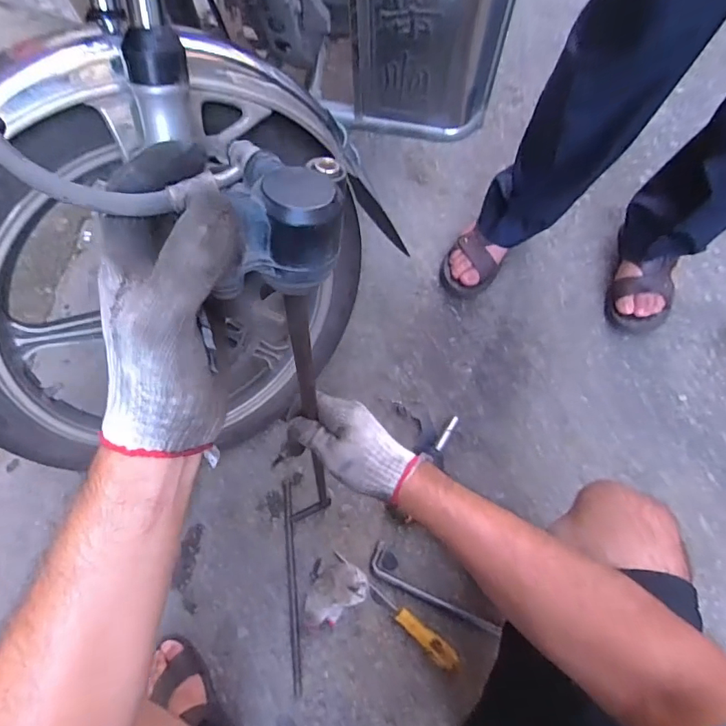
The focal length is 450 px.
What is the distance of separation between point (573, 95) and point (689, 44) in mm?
133

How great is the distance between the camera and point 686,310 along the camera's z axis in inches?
38.23

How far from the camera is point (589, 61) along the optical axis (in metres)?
0.642

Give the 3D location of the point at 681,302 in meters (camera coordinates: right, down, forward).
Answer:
(0.635, -0.118, 0.975)

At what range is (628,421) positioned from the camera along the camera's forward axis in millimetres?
888

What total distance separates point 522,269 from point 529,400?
30.0 centimetres

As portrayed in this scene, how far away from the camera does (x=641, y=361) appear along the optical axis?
93.8 cm

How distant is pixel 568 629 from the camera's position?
333mm

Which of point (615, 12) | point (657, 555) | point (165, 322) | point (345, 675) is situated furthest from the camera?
point (345, 675)

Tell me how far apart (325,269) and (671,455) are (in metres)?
0.885

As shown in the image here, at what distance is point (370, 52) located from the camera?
645mm

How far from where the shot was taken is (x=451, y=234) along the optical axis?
1.040 m

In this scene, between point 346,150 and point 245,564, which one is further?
point 245,564

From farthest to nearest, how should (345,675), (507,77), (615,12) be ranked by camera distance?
1. (507,77)
2. (345,675)
3. (615,12)

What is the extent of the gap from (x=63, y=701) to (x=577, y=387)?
91.2 cm

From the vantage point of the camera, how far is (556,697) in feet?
1.502

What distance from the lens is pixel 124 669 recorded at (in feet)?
0.712

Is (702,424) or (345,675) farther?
(702,424)

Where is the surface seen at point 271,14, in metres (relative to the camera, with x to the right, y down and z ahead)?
(-0.138, -0.516, 0.690)

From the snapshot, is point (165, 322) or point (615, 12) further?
point (615, 12)

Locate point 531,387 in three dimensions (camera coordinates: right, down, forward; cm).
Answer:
(32.1, 5.0, 90.7)

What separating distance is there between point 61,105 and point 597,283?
0.973 meters

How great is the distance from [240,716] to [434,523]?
59.1cm
